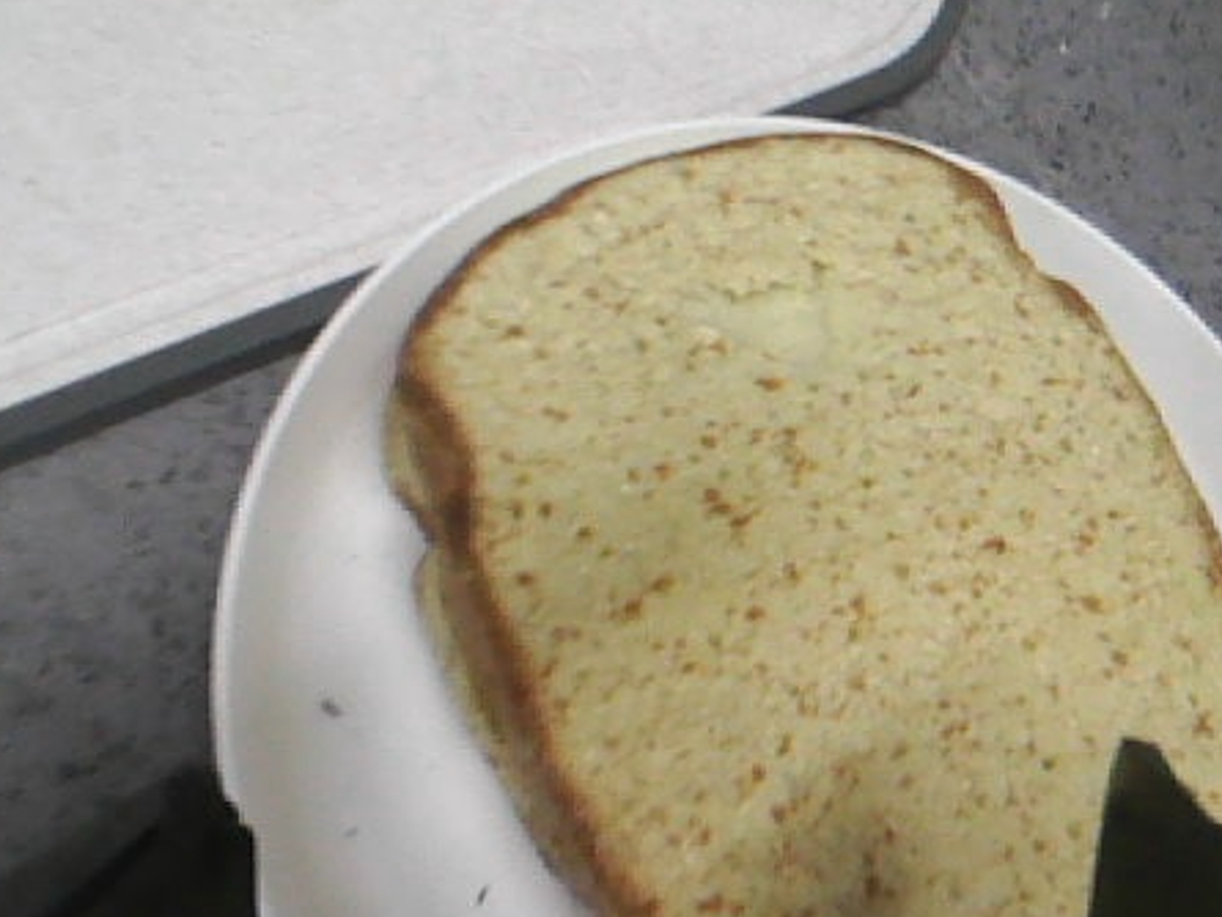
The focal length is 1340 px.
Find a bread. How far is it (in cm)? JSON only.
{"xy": [827, 558], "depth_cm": 18.0}
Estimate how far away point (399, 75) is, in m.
0.226
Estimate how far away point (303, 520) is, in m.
0.186
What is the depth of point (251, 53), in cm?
22.0
